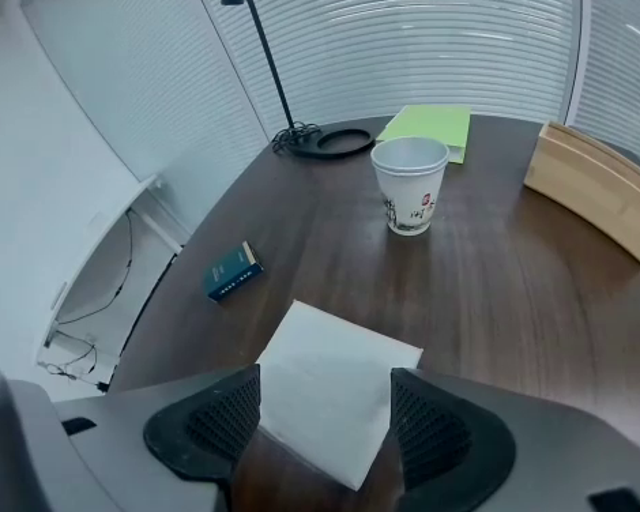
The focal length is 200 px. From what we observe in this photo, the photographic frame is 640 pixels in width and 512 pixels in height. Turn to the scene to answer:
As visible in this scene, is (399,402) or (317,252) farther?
(317,252)

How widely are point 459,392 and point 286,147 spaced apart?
0.553 m

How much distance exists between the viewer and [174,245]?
1316 mm

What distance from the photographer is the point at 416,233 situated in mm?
222

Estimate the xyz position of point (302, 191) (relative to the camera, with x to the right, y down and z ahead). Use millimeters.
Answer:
(-30, -112, 347)

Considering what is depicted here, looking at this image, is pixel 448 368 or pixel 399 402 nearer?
pixel 399 402

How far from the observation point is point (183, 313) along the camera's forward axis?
0.842ft

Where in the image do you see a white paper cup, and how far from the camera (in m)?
(409,184), 0.169 m

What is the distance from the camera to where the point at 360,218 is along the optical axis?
0.265 m

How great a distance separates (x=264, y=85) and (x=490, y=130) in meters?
0.657

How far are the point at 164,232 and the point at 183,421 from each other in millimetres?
1577

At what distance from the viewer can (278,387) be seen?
16.0 cm

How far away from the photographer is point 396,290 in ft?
0.623

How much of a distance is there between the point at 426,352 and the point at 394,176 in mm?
153

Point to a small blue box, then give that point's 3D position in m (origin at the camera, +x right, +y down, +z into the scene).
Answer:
(233, 271), at (-0.110, 0.019, 0.250)

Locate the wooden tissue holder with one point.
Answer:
(602, 196)

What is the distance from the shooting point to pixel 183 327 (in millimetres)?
242

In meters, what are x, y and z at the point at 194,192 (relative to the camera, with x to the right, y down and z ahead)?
(-0.712, -0.363, 1.042)

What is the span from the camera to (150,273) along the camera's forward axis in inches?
46.50

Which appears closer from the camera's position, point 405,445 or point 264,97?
point 405,445
